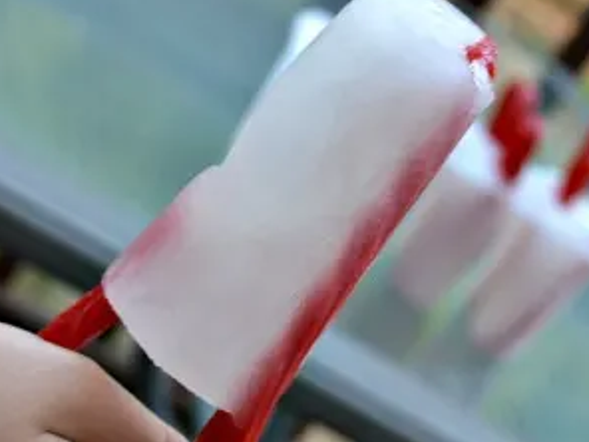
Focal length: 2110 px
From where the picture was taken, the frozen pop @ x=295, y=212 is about 19 in away.
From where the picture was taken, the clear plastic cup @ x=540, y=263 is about 30 in away.
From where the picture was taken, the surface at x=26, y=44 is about 29 in away.
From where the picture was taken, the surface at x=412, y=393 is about 27 in away.
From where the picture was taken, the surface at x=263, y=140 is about 19 in away.
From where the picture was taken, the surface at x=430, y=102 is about 18 in away.
